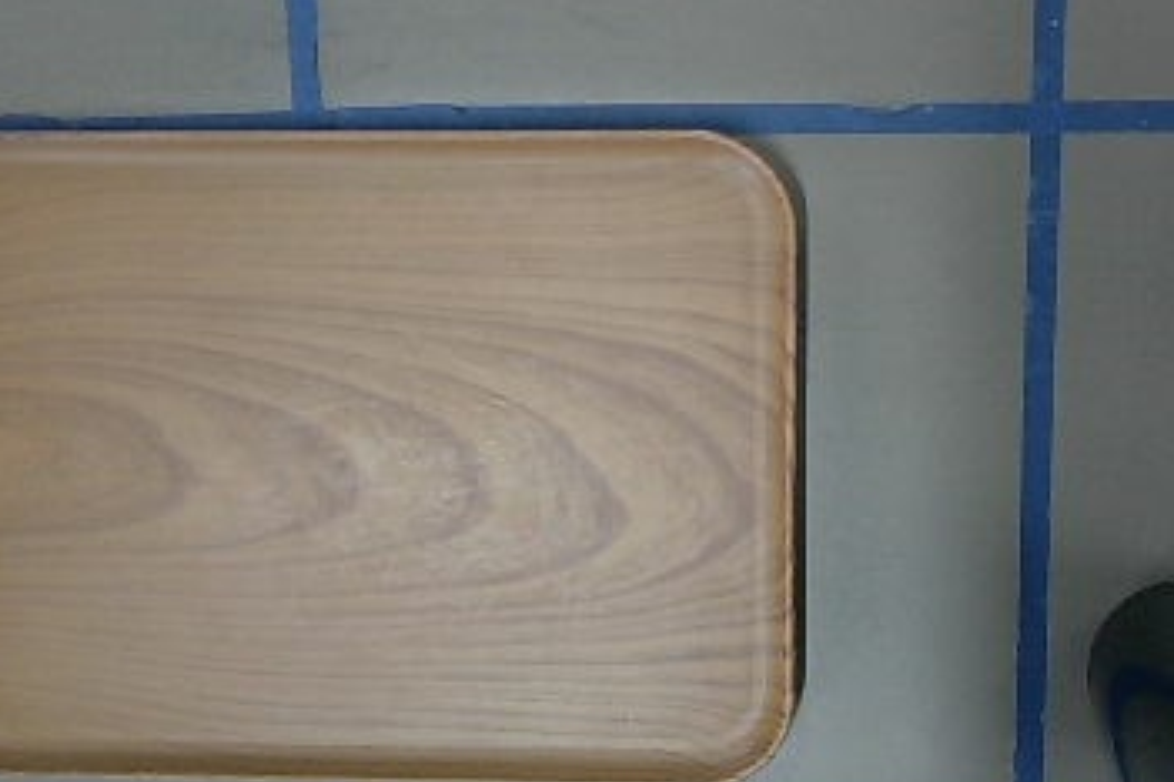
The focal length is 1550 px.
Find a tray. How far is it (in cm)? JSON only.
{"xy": [322, 452], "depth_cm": 53.0}
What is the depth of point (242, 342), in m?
0.53
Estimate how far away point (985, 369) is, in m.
0.52
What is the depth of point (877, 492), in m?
0.52
